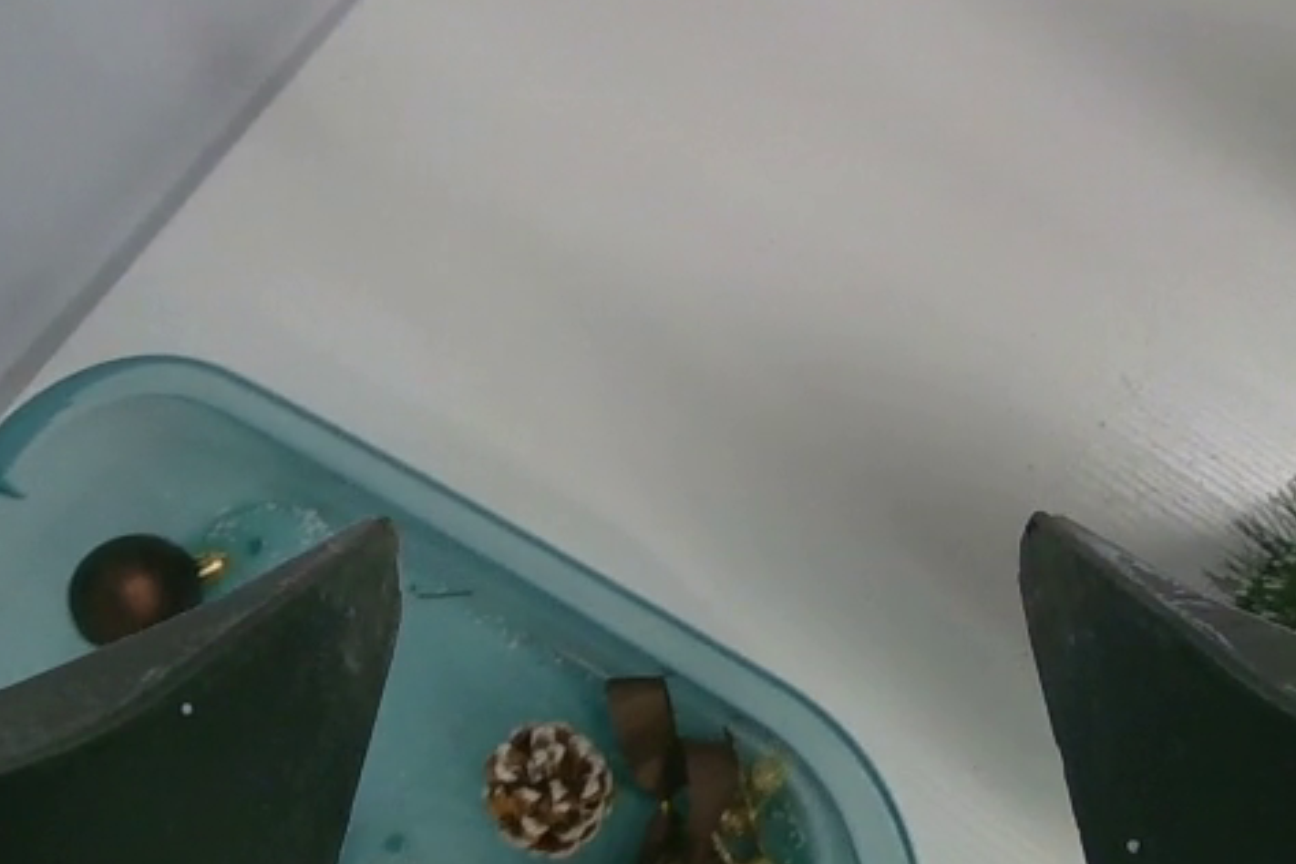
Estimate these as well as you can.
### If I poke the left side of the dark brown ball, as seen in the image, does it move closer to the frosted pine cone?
yes

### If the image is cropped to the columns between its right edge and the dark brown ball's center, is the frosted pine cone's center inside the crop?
yes

